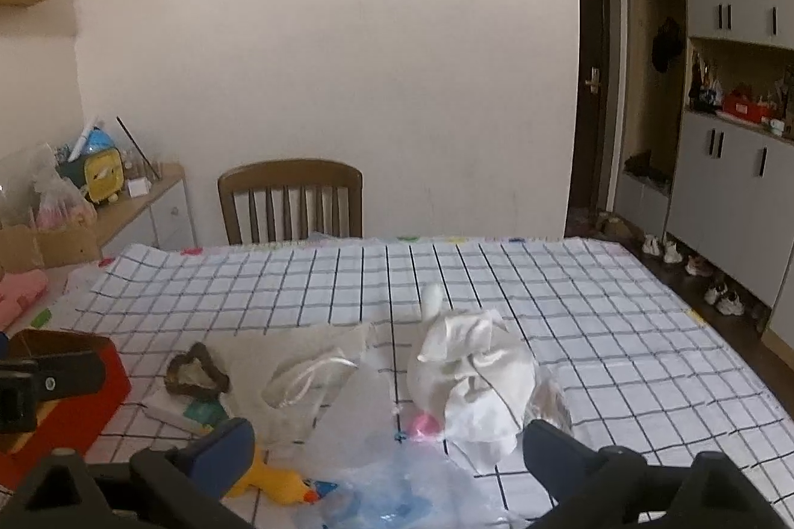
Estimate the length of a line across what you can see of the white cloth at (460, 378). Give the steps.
True size ≈ 9.7 cm
Edge pixels: (425, 411), (510, 332)
Size in the image = √((510 − 425)² + (411 − 332)²) = 116 px
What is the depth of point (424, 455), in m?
0.371
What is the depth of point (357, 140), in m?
1.325
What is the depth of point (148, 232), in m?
1.032
